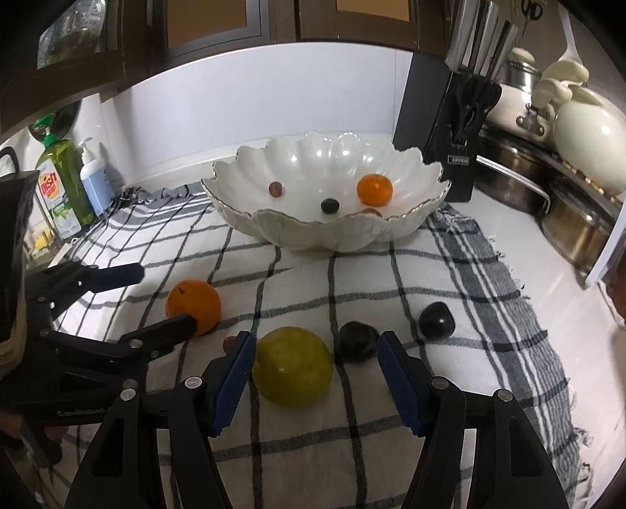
- farther from camera: the pear at 291,366 than the spot at pixel 218,287? Write 1 for yes and 0 for no.
- 0
- How far away from the viewer does the bowl at 324,231 sit?
- 17.5 centimeters
- Measure the straight-line distance from the pear at 291,366 to the bowl at 324,231.
- 9.9 centimeters
- So how far away from us is the orange at 194,300 in this picture?
- 15.8 centimeters
